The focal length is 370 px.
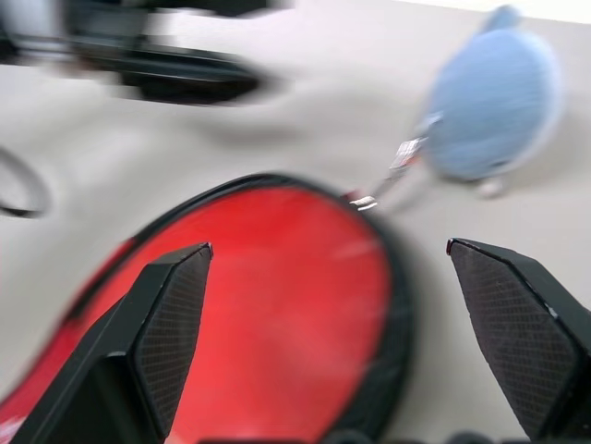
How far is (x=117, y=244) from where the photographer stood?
24.6cm

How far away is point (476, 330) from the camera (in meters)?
0.089

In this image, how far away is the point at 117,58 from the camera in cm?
19.4

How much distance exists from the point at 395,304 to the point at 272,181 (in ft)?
0.363

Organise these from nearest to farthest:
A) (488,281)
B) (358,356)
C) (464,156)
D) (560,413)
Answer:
(560,413), (488,281), (358,356), (464,156)

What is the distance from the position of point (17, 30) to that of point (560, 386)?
262 millimetres

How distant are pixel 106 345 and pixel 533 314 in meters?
0.077

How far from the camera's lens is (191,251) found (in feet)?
0.306

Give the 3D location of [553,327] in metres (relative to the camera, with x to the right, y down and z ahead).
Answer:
(0.046, 0.019, 0.063)

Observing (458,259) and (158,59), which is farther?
(158,59)

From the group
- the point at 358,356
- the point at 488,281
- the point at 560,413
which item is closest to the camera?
the point at 560,413

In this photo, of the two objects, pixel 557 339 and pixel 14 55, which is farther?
pixel 14 55

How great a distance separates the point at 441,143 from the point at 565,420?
182mm

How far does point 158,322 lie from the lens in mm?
67

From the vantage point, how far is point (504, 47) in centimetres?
19.2

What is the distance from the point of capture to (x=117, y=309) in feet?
0.222

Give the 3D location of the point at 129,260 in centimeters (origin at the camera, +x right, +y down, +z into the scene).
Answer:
(-9.8, 2.3, 22.1)

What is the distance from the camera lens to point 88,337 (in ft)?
0.206

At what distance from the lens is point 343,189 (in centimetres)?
24.0

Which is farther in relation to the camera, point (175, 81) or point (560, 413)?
point (175, 81)

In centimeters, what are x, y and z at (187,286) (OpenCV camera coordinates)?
(-2.4, 1.5, 8.3)

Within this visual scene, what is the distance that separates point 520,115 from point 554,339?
0.168 meters

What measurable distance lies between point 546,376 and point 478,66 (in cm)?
18.5
